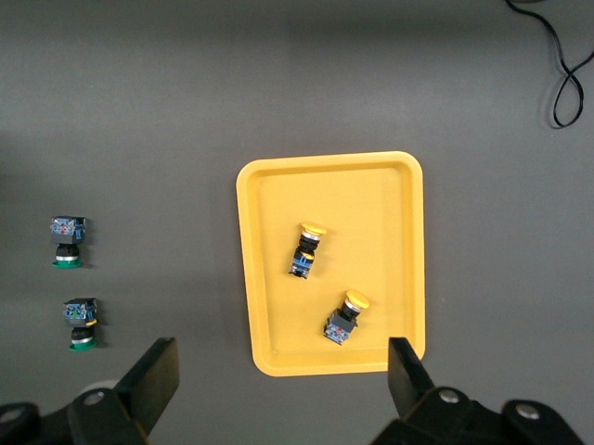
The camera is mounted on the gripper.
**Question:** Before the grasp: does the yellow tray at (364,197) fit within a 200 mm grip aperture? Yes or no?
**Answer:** No.

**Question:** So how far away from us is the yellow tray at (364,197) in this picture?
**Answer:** The yellow tray at (364,197) has a depth from the camera of 0.541 m.

